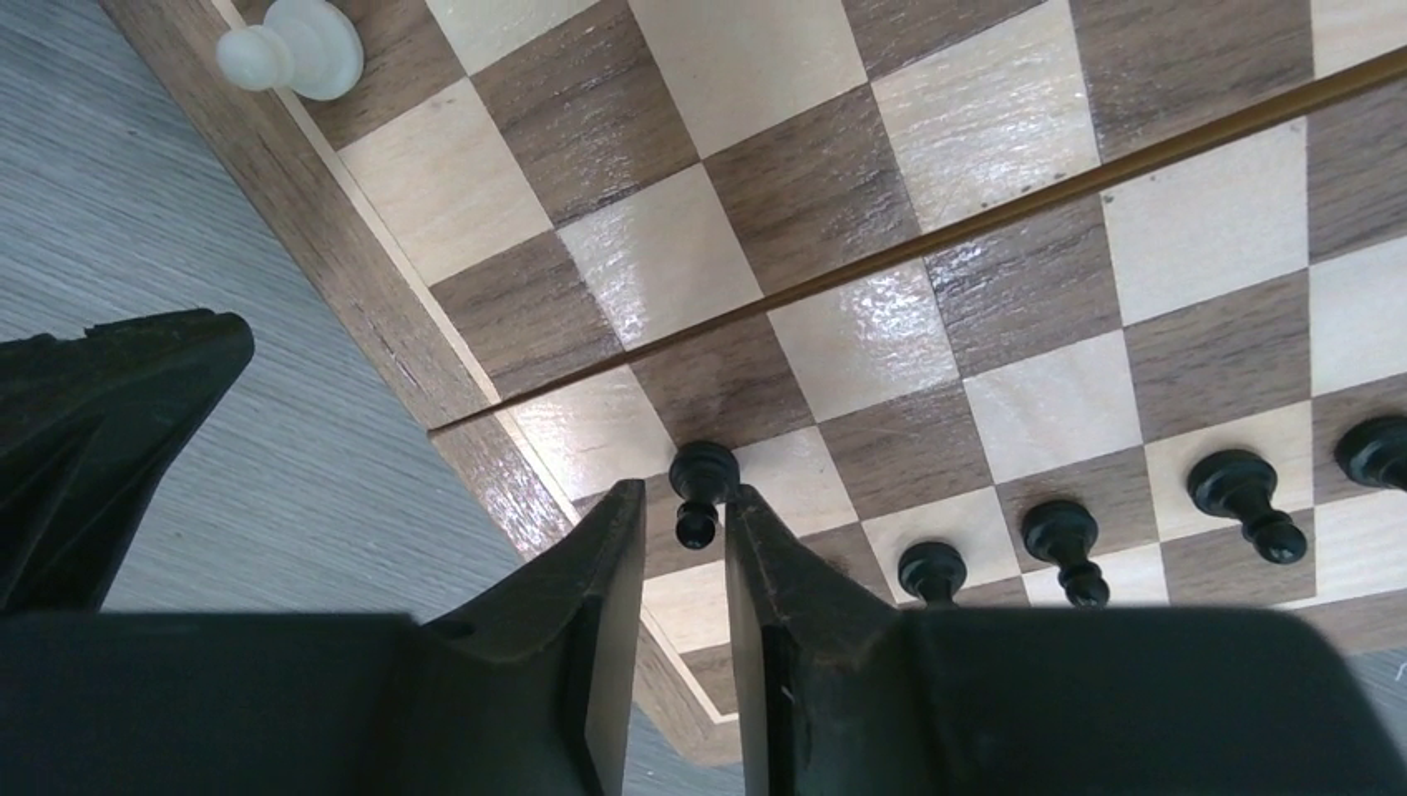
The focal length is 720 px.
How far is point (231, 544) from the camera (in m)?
0.231
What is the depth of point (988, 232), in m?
0.127
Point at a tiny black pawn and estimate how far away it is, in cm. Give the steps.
Position in the image: (705, 480)
Opposite edges: (704, 441), (704, 546)
Span in the image = 546 - 441 = 105 px
Real span ≈ 2.3 cm
Distance from the camera = focal length * real span / span in the image = 720 * 2.3 / 105 = 15.8 cm
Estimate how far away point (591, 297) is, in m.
0.142
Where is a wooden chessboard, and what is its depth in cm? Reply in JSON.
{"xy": [603, 206], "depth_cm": 13.2}
